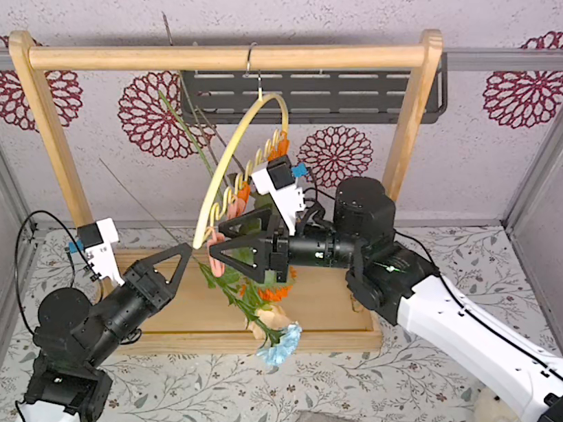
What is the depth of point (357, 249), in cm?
60.3
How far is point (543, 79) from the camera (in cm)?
100.5
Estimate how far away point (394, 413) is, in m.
0.935
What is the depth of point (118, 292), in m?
0.653
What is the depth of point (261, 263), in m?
0.633
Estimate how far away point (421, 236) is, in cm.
122.1
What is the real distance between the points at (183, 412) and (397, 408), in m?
0.395
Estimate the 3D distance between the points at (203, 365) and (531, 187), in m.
0.850
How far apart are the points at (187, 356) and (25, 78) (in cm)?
56.7
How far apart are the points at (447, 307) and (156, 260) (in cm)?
36.4
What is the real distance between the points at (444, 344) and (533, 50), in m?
0.708
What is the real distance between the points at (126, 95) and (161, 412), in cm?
62.1
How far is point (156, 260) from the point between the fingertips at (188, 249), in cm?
5.1
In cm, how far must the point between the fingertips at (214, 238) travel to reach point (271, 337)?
16.7
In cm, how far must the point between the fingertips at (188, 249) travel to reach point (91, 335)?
19.0
